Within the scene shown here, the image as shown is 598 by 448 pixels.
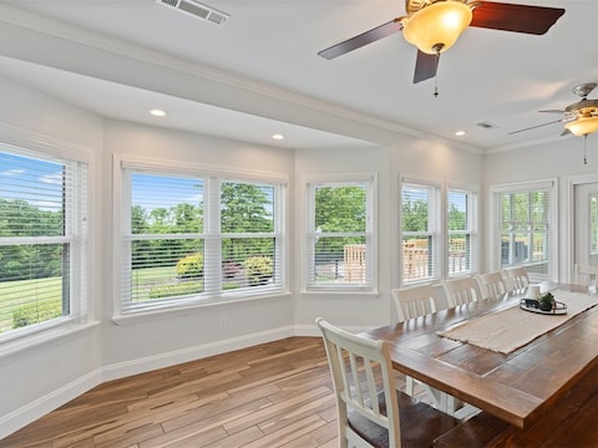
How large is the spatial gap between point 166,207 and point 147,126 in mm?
817

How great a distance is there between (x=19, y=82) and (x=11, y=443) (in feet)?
8.07

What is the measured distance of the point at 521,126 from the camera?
154 inches

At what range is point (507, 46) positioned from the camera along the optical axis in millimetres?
2212

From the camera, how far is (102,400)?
2.86 meters

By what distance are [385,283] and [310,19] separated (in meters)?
3.03

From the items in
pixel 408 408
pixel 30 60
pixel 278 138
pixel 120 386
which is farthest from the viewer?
pixel 278 138

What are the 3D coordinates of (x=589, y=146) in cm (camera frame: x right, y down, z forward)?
(388, -104, 400)

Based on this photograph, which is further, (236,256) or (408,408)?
(236,256)

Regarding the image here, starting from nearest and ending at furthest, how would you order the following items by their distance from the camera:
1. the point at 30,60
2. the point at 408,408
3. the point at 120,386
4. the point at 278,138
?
the point at 408,408 < the point at 30,60 < the point at 120,386 < the point at 278,138

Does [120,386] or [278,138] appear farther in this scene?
[278,138]

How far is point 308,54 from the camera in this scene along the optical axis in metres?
2.46

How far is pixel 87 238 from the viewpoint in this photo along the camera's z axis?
3.06 metres

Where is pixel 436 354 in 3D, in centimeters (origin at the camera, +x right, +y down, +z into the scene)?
(72, 67, 163)

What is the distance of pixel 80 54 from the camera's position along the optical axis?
2341 mm

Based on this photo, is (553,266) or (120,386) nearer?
(120,386)

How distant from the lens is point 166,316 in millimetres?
3461

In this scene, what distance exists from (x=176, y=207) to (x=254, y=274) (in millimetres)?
1195

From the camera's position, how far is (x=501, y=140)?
178 inches

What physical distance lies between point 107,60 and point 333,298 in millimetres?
3268

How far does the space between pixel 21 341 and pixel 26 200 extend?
3.37 feet

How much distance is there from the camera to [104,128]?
10.5 ft

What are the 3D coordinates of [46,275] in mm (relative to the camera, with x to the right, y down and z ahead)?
(-1979, 410, 2797)
